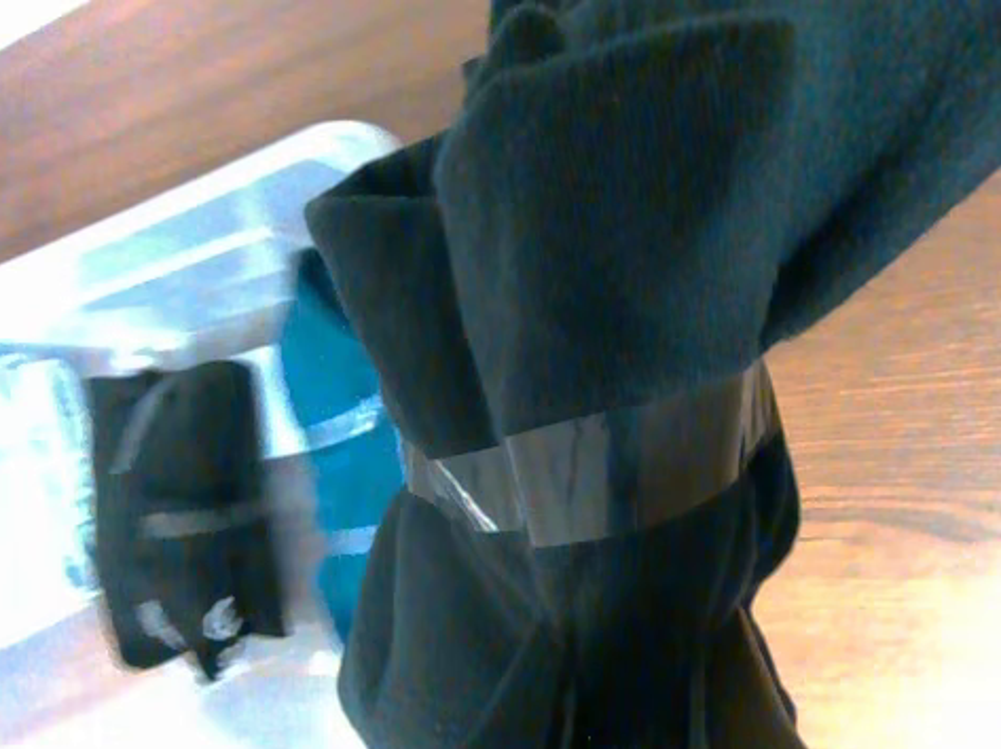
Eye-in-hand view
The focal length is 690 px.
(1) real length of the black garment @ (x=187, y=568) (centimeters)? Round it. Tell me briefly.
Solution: The length of the black garment @ (x=187, y=568) is about 18 centimeters.
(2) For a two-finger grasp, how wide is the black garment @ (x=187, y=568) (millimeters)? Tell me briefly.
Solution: A grasp on the black garment @ (x=187, y=568) requires a jaw opening of about 103 millimeters.
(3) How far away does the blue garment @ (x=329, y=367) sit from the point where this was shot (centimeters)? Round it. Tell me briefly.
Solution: The distance between the lens and the blue garment @ (x=329, y=367) is 33 centimeters.
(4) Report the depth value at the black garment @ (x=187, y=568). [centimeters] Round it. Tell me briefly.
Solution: The camera sees the black garment @ (x=187, y=568) at a depth of 39 centimeters.
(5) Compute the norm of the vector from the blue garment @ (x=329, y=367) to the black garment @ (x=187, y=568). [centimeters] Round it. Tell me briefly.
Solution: The 3D distance between the blue garment @ (x=329, y=367) and the black garment @ (x=187, y=568) comes to 17 centimeters.
